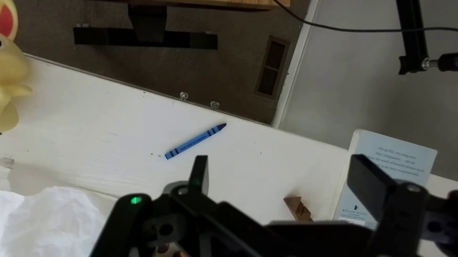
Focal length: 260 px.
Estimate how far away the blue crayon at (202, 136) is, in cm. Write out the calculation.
Real size ≈ 8.6 cm
Edges: (165, 157), (226, 123)
Apparent size = √((226 − 165)² + (157 − 123)²) = 70 px
Distance from the camera = focal length × real size / apparent size = 260 × 8.6 / 70 = 31.9 cm
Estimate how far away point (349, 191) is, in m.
0.410
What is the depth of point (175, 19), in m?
1.264
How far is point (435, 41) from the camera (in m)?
0.784
